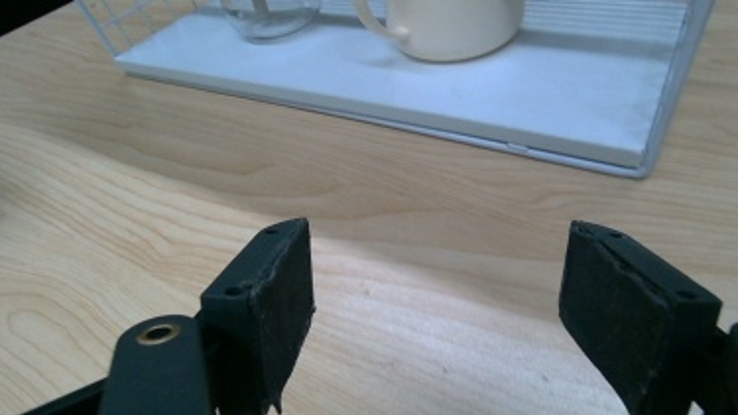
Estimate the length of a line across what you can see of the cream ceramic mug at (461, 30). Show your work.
Actual span: about 8.6 cm
Edges: (370, 30), (516, 30)
Span in pixels = 516 - 370 = 146 px
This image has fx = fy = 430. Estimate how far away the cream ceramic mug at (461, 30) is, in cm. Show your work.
Depth = focal length * actual span / span in pixels = 430 * 8.6 / 146 = 25.3 cm
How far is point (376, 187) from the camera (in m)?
0.217
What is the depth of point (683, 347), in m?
0.071
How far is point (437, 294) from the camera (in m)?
0.172
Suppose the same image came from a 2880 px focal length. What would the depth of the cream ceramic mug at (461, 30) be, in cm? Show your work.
Depth = focal length * actual span / span in pixels = 2880 * 8.6 / 146 = 169.6 cm
